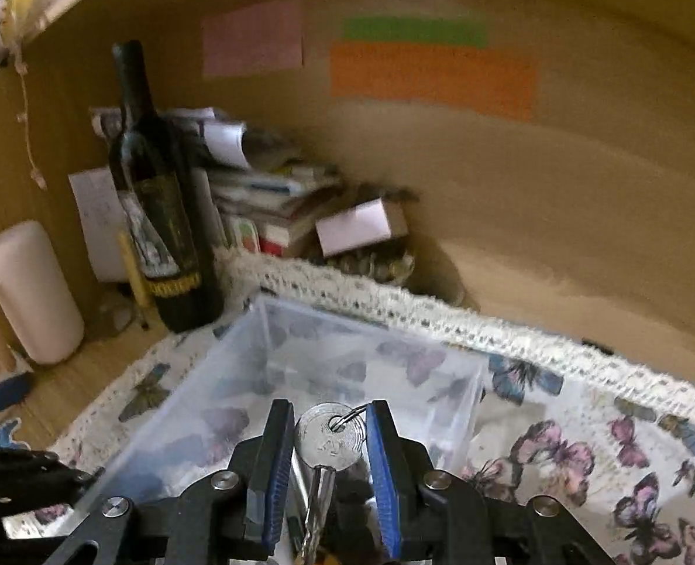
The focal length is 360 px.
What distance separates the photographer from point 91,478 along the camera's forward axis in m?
0.138

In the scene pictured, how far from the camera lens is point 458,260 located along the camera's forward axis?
37.9 centimetres

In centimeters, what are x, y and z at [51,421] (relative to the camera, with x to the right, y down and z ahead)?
(-27.8, 12.2, 23.4)

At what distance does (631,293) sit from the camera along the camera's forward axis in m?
0.294

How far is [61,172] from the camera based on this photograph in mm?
299

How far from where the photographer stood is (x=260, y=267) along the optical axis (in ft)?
1.149

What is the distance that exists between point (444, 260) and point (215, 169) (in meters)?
0.255

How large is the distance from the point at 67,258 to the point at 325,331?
329mm

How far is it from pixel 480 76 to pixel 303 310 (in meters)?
0.259

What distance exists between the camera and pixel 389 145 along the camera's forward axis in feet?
1.147

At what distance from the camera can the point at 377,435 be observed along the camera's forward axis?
9.6 centimetres

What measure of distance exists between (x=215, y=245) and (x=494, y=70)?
0.315 m

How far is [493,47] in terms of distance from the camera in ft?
0.833

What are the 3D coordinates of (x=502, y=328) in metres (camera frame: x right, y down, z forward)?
(0.140, 0.038, 0.303)

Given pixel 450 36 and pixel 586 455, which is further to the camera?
pixel 450 36

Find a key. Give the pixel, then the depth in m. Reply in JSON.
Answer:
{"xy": [330, 452], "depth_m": 0.111}

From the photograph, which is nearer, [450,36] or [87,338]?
[450,36]

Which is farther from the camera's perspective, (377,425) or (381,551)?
(381,551)
